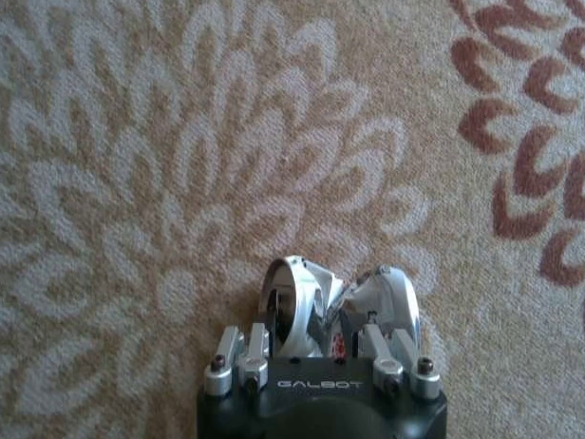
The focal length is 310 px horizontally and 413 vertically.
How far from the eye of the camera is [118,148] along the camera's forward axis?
221 millimetres

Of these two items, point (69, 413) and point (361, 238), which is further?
point (361, 238)

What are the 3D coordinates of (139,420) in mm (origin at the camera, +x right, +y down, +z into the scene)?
(-96, 95, 193)

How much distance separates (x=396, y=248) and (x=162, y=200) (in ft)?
0.59

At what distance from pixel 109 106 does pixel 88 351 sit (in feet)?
0.42

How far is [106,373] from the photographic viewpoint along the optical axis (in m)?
0.19

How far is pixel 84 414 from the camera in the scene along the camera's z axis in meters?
0.19

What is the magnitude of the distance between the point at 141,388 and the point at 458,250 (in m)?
0.25

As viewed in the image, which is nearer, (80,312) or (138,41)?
(80,312)

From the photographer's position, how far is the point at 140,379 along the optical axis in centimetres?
19.7

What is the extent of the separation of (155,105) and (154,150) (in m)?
0.03

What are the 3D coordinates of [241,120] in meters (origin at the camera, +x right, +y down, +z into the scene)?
(-0.040, -0.059, 0.244)

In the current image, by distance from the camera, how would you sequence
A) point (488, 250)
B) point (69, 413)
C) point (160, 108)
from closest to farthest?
point (69, 413) → point (160, 108) → point (488, 250)

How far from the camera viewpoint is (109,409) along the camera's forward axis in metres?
0.19

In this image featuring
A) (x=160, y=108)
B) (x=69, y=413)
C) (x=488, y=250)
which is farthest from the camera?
(x=488, y=250)

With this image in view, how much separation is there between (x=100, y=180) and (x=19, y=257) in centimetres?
5.8

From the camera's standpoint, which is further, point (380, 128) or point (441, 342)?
point (380, 128)

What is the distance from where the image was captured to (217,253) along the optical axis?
223 mm

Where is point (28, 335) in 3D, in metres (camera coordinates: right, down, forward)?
(-0.162, 0.053, 0.188)

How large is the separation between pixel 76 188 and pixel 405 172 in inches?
9.85

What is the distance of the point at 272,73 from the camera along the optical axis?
0.838ft

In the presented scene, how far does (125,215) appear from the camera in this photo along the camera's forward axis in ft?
0.70

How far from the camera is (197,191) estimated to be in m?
0.23
